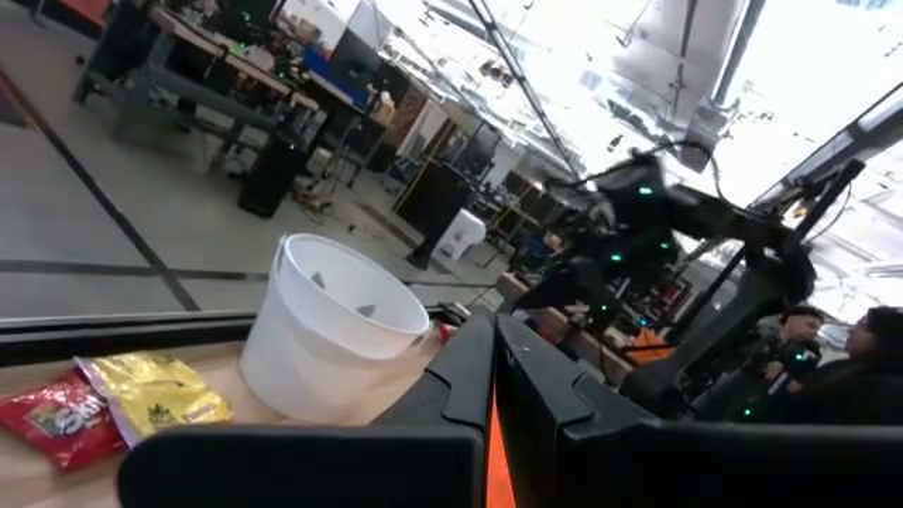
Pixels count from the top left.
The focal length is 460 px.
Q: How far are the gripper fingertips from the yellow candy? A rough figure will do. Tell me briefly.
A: The gap between the jaw tips and the yellow candy is about 0.29 meters.
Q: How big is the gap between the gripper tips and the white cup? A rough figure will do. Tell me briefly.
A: The gap from the gripper tips to the white cup is around 0.26 meters.
